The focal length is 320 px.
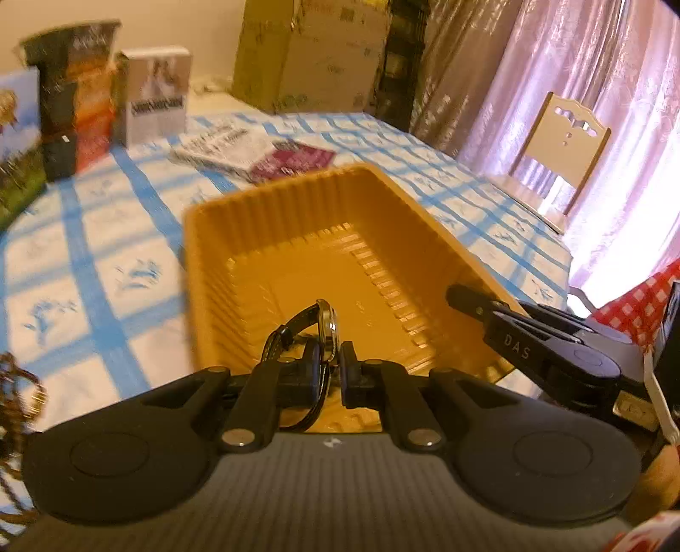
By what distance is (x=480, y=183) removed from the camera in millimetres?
788

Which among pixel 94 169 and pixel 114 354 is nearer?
pixel 114 354

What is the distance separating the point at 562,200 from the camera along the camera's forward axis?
4.021 ft

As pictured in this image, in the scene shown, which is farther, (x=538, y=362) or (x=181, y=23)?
(x=181, y=23)

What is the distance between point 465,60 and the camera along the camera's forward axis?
52.77 inches

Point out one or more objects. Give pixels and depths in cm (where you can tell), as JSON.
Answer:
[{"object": "yellow plastic tray", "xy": [272, 221], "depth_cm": 31.9}, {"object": "chair", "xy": [561, 149], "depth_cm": 111.0}, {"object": "wristwatch", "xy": [325, 327]}]

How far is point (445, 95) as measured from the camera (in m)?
1.52

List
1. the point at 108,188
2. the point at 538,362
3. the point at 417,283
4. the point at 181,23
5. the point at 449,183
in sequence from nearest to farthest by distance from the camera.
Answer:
the point at 538,362 < the point at 417,283 < the point at 108,188 < the point at 449,183 < the point at 181,23

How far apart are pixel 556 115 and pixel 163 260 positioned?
5.336 ft

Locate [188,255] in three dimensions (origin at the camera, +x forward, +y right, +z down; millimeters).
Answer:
(242, -118, -11)

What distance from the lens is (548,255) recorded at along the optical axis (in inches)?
22.13

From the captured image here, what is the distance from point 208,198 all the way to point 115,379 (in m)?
0.28

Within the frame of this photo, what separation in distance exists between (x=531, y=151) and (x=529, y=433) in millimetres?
1608

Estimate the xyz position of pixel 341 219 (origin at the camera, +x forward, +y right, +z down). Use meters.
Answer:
(0.350, 0.011, -0.054)

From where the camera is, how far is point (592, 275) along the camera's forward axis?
1258 mm

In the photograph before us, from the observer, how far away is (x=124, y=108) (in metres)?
0.42

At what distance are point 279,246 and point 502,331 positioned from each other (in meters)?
0.24

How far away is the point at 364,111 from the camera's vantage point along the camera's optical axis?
40.06 inches
